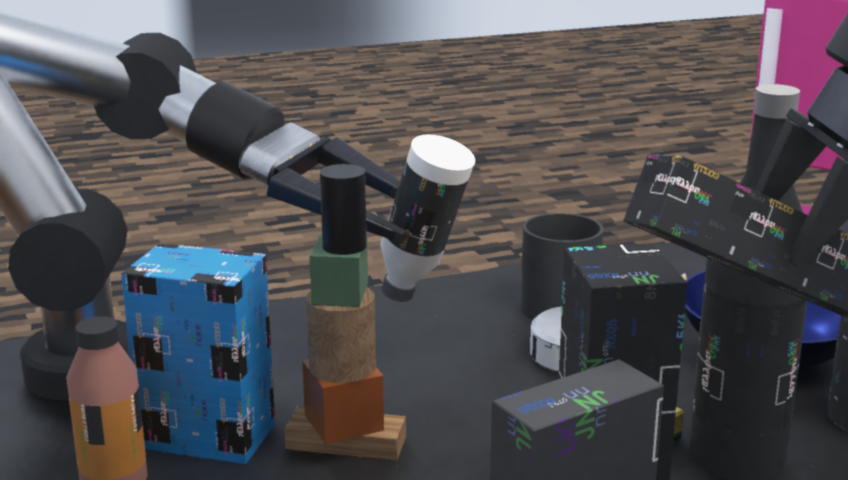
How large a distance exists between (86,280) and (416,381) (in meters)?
0.301

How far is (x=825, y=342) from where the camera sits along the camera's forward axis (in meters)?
1.028

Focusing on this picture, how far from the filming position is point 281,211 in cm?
351.7

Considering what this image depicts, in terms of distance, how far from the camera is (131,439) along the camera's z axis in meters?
0.894

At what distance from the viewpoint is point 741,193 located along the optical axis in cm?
70.4

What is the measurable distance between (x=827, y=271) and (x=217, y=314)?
17.27 inches

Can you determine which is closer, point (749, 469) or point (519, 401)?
point (519, 401)

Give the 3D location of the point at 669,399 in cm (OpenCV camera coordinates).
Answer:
(16.6, 10.8, 80.4)

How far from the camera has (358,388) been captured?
0.926 meters

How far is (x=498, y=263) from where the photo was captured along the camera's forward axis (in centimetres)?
314.6

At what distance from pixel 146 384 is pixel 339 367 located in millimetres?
157

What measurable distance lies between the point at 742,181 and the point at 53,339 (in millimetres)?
596

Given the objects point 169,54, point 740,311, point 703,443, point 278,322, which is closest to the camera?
point 740,311

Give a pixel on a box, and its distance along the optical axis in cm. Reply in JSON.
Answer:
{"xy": [201, 350], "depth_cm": 91.2}

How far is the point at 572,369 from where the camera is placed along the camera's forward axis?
82.3 centimetres

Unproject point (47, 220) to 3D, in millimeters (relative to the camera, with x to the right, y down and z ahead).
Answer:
(-313, -16, 985)

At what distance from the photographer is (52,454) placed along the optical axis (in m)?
0.956

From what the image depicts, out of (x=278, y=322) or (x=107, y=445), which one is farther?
(x=278, y=322)
